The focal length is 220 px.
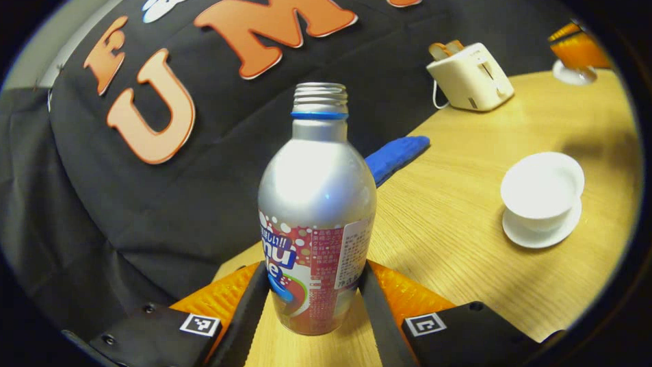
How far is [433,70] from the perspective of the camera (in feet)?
1.23

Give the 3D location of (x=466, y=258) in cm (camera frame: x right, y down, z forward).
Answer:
(12.1, 7.3, 14.8)

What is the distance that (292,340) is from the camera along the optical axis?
0.17 meters

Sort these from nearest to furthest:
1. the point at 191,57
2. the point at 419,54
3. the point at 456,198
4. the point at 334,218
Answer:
the point at 334,218 < the point at 456,198 < the point at 191,57 < the point at 419,54

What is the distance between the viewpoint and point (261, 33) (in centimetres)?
32.2

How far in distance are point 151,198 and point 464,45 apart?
94.9cm

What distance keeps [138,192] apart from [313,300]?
0.52 metres

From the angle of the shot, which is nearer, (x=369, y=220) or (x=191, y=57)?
(x=369, y=220)

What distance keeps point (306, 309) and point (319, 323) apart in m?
0.02

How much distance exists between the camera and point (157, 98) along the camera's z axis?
327 mm

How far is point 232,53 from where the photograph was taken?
0.33 m

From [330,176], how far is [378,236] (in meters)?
0.19

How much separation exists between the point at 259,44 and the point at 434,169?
0.41 metres

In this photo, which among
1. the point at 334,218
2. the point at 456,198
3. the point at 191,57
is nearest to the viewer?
the point at 334,218

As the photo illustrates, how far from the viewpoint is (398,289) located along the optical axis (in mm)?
97

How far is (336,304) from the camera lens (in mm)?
107

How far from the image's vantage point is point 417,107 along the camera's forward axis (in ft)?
1.52

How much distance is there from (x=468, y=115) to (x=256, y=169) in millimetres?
461

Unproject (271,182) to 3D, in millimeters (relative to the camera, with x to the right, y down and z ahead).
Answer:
(-23, 0, 90)

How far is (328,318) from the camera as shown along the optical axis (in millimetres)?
109

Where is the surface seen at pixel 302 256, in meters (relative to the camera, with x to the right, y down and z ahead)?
(-0.010, 0.036, 0.089)

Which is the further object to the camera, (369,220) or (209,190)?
(209,190)
